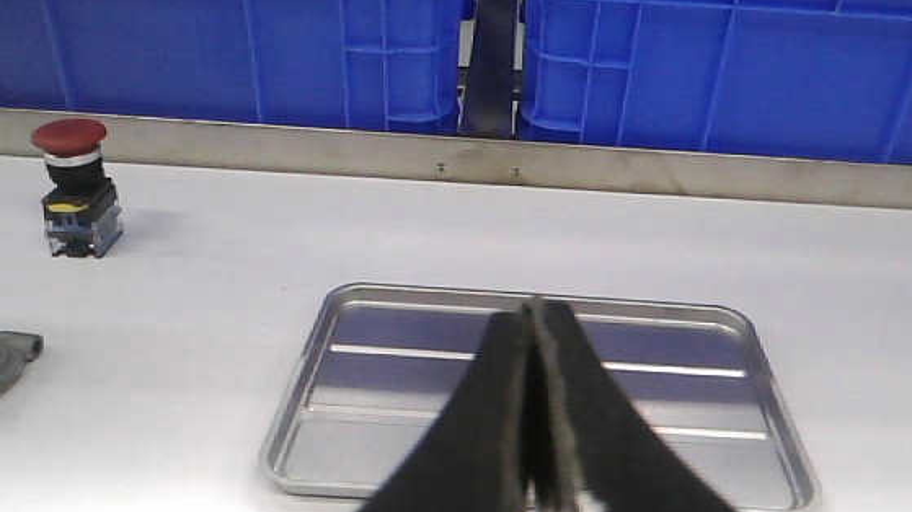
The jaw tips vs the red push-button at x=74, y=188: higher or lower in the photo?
lower

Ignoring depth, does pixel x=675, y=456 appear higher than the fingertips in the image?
no

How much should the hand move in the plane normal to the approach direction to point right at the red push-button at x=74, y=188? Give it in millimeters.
left 240 mm, then down 100 mm

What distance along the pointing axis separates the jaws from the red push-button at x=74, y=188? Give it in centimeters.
30 cm

